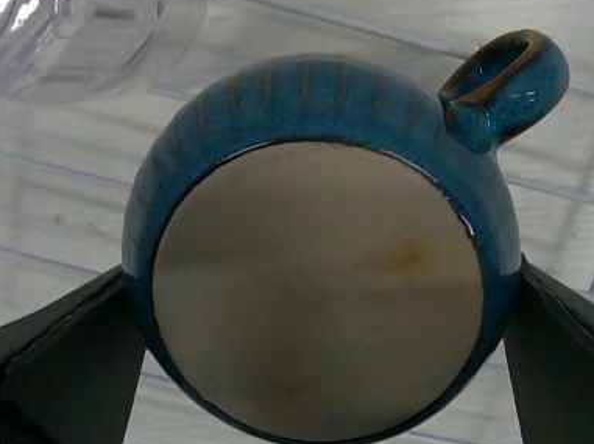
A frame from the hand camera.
Operator: What's the distance to the dark blue handled cup from the camera position?
Robot: About 10.6 centimeters
Operator: The dark blue handled cup less wide than 4.6 centimeters? (Y/N)
Robot: N
